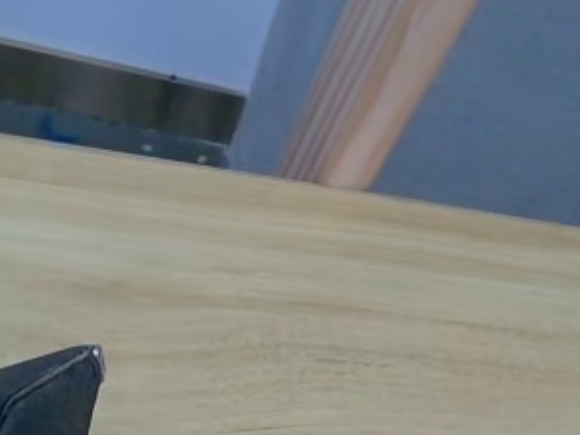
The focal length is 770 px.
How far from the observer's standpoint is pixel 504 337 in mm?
228

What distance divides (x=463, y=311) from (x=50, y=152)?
5.15 inches

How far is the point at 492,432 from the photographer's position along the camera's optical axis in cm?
20.2

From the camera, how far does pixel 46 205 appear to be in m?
0.213

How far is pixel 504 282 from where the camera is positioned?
0.798 ft

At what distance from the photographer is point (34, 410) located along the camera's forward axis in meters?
0.080

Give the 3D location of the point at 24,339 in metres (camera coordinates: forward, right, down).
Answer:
(0.185, -0.064, 0.030)

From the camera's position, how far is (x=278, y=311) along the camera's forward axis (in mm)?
210

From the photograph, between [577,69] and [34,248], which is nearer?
[34,248]

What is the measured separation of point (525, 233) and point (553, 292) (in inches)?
0.98

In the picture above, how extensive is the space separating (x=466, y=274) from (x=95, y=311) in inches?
4.54

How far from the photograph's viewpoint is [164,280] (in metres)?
0.206

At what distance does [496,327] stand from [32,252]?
0.443 feet

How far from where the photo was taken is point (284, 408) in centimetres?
18.9

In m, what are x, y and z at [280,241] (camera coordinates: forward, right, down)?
(0.227, -0.003, 0.007)

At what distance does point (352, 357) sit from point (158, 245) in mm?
62

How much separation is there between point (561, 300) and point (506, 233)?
0.096 ft

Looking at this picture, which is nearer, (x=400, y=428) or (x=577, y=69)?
(x=400, y=428)

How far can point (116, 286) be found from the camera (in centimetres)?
20.2

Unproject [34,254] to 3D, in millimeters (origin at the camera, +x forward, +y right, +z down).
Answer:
(201, -67, 10)
